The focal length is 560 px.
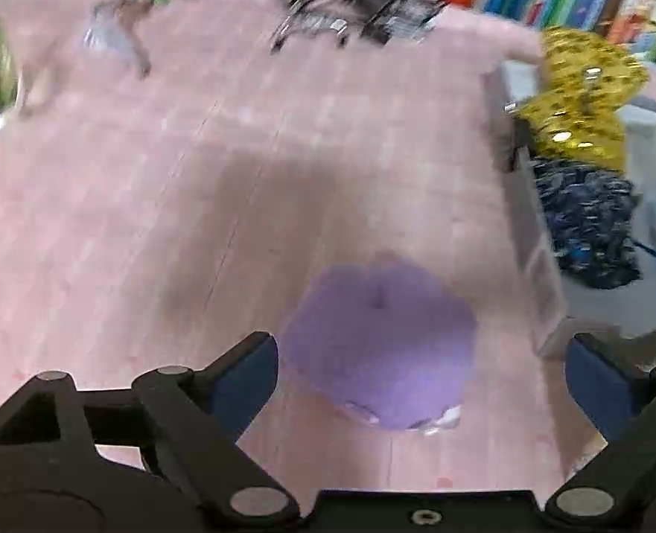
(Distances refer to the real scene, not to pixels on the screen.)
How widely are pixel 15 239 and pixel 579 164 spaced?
32.0cm

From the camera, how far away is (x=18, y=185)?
26.8 cm

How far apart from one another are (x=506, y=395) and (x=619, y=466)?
0.18 m

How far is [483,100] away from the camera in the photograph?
38.3cm

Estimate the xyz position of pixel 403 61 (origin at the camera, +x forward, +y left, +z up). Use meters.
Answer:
(0.403, -0.055, 0.157)

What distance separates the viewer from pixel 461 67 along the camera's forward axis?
0.41 metres

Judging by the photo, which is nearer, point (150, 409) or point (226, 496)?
point (226, 496)

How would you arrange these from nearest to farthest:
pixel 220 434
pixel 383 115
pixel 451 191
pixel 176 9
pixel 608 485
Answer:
pixel 608 485 → pixel 220 434 → pixel 451 191 → pixel 383 115 → pixel 176 9

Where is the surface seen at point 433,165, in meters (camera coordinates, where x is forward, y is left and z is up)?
(0.327, -0.063, 0.061)

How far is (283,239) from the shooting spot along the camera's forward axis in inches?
10.80

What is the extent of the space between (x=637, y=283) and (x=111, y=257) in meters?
0.28

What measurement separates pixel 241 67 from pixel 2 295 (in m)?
0.23

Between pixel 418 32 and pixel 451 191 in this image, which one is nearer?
pixel 451 191

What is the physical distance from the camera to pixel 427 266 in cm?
27.6

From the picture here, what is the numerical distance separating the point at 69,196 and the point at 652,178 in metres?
0.38

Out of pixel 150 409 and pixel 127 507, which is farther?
pixel 150 409

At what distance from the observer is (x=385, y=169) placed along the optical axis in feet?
1.04

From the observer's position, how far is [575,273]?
0.28 metres

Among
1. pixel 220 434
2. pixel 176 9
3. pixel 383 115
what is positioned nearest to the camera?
pixel 220 434

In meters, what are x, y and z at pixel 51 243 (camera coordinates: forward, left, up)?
(0.250, 0.137, 0.008)

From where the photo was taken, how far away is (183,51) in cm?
36.8

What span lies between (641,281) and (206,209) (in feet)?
0.80

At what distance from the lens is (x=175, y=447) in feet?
0.25
